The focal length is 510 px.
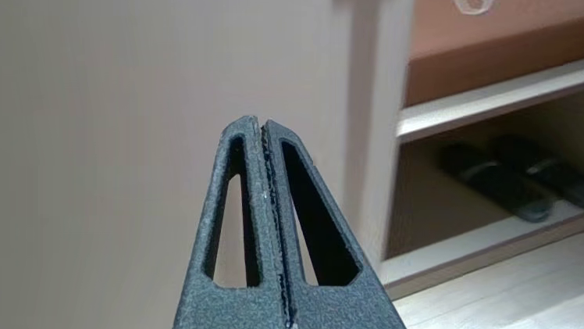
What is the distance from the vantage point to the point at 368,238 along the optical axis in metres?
0.720

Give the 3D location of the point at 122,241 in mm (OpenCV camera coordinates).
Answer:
(-185, 84, 536)

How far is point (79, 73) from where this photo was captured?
41.4cm

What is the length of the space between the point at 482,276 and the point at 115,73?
3.003 feet

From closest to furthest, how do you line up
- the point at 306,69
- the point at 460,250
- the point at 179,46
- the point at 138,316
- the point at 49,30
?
the point at 49,30, the point at 179,46, the point at 306,69, the point at 138,316, the point at 460,250

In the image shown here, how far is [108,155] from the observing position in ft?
1.544

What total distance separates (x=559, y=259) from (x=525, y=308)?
0.161m

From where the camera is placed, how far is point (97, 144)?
0.460 metres

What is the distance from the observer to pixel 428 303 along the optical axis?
105.0cm

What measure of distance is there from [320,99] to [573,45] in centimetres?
58.1

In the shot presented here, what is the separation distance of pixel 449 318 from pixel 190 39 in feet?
2.636

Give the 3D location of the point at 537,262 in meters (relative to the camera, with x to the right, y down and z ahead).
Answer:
(0.500, 0.202, 1.139)

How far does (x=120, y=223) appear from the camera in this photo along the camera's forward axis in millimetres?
521

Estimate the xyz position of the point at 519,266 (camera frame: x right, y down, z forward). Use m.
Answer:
(0.461, 0.208, 1.128)

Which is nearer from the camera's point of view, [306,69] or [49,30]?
[49,30]

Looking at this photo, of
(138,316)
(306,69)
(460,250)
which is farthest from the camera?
(460,250)

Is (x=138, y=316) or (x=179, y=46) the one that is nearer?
(x=179, y=46)

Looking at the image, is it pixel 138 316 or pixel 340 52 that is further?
pixel 138 316

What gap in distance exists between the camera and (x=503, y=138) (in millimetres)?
1314

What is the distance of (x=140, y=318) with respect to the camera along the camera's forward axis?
615 millimetres

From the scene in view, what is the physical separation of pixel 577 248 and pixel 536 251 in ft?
0.289

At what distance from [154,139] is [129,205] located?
3.18 inches

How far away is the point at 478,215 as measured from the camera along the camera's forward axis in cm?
117.0
